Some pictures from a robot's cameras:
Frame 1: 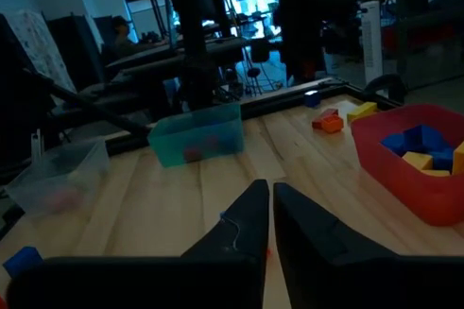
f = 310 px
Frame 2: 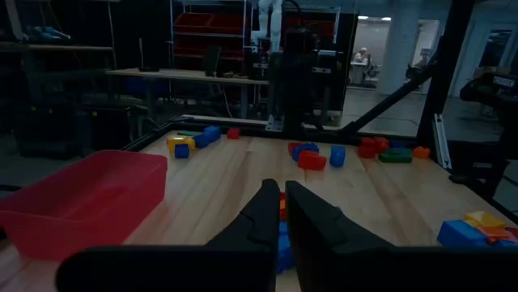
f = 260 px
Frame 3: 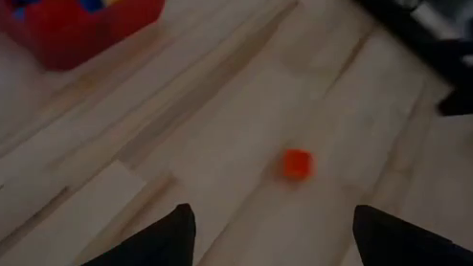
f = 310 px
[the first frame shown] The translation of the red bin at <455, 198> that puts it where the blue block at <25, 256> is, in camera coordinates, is 48.0 cm to the left, 8.9 cm down and 8.6 cm forward.
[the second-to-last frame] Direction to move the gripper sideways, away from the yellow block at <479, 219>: left.
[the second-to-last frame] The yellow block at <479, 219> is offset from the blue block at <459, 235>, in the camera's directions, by 5.6 cm to the right, 1.2 cm up and 3.5 cm forward.
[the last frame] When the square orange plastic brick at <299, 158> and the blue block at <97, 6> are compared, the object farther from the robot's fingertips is the blue block.
